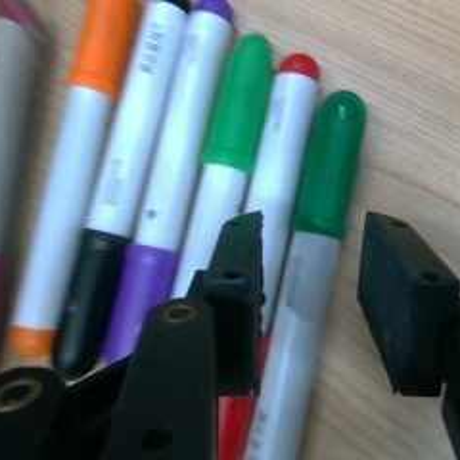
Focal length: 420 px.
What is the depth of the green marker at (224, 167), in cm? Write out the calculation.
Real size ~ 1.6 cm
Edge pixels: (202, 162), (250, 174)
Size in the image = sqrt((250 - 202)**2 + (174 - 162)**2) = 49 px
Distance = focal length * real size / size in the image = 420 * 1.6 / 49 = 13.7 cm
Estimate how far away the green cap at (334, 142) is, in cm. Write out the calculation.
Real size ~ 4.5 cm
Edge pixels: (317, 233), (344, 91)
Size in the image = sqrt((344 - 317)**2 + (233 - 91)**2) = 145 px
Distance = focal length * real size / size in the image = 420 * 4.5 / 145 = 13.0 cm
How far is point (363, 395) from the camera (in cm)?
13.0
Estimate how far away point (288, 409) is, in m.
0.119
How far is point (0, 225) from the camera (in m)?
0.139
